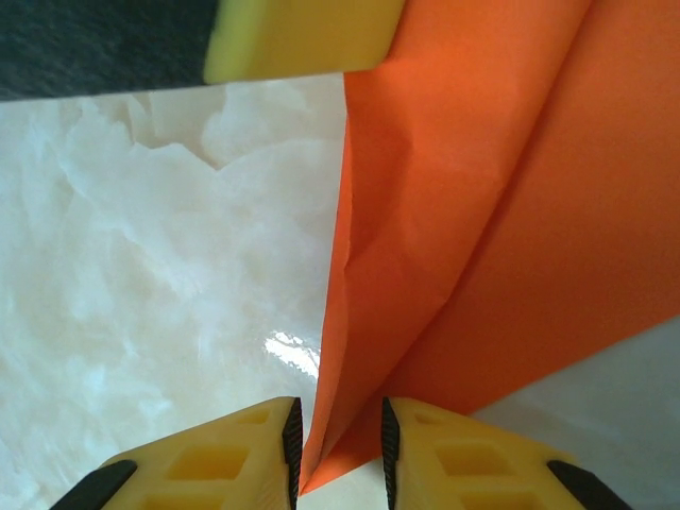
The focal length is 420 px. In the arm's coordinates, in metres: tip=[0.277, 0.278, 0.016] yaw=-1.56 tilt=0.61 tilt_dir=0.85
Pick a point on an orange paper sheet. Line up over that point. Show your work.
Orange paper sheet: pixel (506, 244)
Where the gripper would land: (352, 409)
Error right in the image ≈ 0.032 m
Error up in the image ≈ 0.039 m
Image right, in the arm's axes = (cos(yaw), sin(yaw)) = (cos(-1.56), sin(-1.56)) = (0.011, -1.000)
Image up, in the arm's axes = (-sin(yaw), cos(yaw)) = (1.000, 0.011)
Move = error right × image right + error up × image up = 0.032 × (0.011, -1.000) + 0.039 × (1.000, 0.011) = (0.039, -0.032) m
Target = tip + move = (0.277, 0.278) + (0.039, -0.032) = (0.316, 0.246) m
Distance to move = √(0.039² + (-0.032)²) = 0.050 m
Lined up already (within 0.02 m)? 0.050 ≥ 0.02, so no
